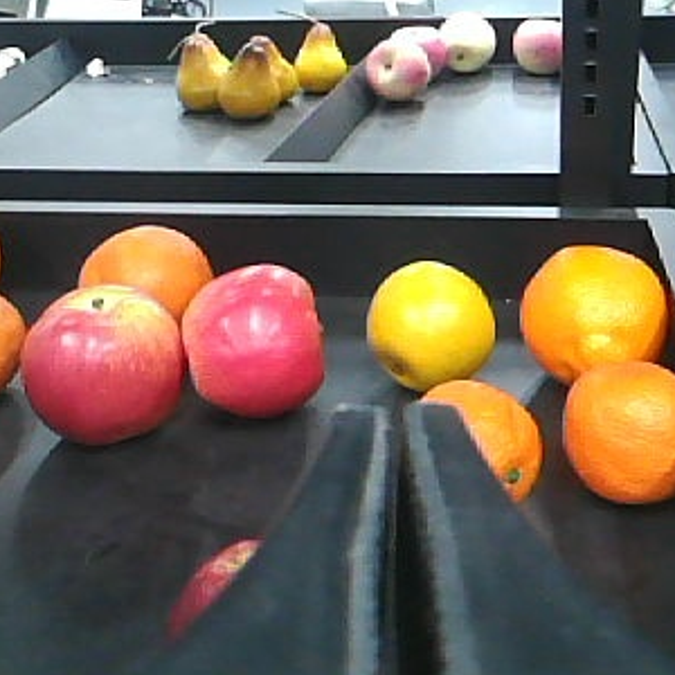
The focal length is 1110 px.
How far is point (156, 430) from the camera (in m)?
0.69
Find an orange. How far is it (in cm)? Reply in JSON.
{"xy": [628, 419], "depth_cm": 57.4}
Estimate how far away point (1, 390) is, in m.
0.73
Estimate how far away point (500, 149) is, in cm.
120.6
